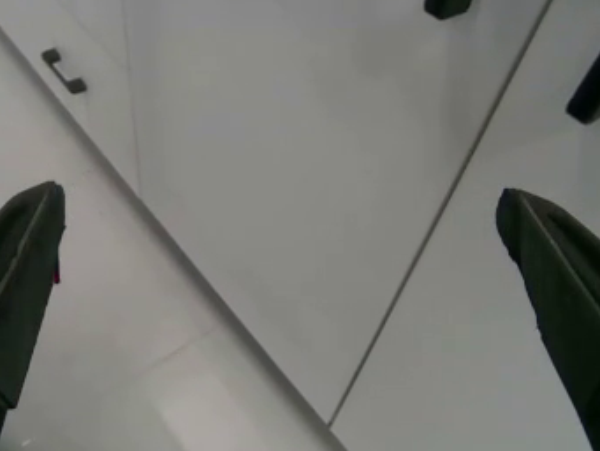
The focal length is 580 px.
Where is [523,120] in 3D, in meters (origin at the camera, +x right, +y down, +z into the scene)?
(0.109, -0.052, 0.296)

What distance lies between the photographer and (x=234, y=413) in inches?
30.16

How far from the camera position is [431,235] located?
0.386 meters

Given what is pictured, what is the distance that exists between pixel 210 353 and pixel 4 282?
74.1 cm

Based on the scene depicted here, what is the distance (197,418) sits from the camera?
753 millimetres

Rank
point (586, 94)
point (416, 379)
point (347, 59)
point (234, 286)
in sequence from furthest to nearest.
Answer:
1. point (234, 286)
2. point (416, 379)
3. point (347, 59)
4. point (586, 94)

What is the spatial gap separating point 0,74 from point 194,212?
69.2 cm

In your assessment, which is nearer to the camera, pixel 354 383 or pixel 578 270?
pixel 578 270

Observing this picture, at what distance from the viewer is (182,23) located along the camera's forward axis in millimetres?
510

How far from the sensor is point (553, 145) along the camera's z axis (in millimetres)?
290

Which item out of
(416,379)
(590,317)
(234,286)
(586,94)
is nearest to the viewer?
(590,317)

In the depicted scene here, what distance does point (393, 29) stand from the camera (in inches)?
13.01

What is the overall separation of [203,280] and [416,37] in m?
0.627

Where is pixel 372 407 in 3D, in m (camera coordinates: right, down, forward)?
(0.067, 0.174, 0.566)

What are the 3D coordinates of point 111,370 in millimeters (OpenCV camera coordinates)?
(-261, 199, 773)

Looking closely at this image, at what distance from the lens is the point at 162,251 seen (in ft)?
2.961

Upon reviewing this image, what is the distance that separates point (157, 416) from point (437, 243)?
0.512 m

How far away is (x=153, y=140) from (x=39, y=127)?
472mm

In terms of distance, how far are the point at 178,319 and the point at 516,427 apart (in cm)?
53.4

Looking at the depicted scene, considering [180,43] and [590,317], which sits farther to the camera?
[180,43]

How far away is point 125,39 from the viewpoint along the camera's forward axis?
618 mm

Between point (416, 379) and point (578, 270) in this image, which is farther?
point (416, 379)

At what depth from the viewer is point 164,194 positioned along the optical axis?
0.733 meters
